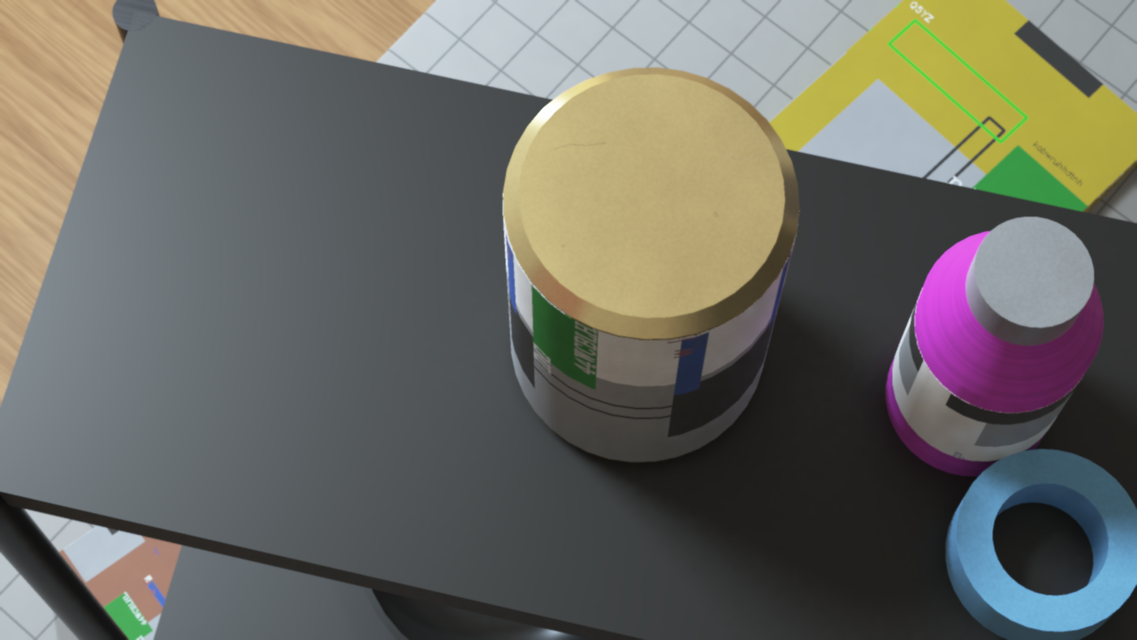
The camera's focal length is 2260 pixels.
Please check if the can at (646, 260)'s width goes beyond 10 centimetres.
No
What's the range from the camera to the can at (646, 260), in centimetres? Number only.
55.4
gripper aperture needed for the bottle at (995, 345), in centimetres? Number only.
4.7
